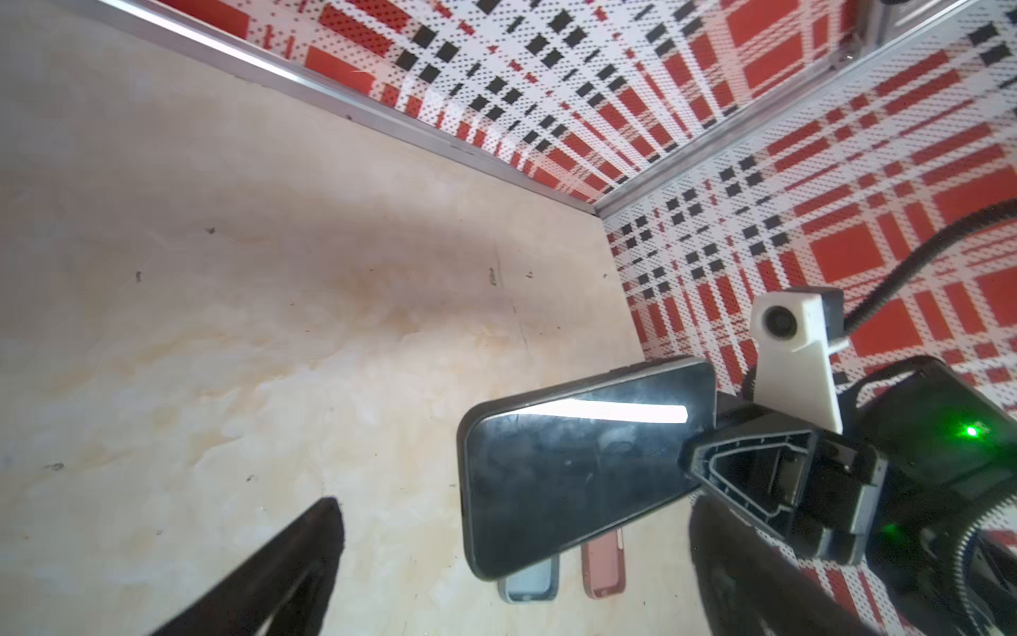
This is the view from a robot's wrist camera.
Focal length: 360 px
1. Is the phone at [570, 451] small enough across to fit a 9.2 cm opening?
Yes.
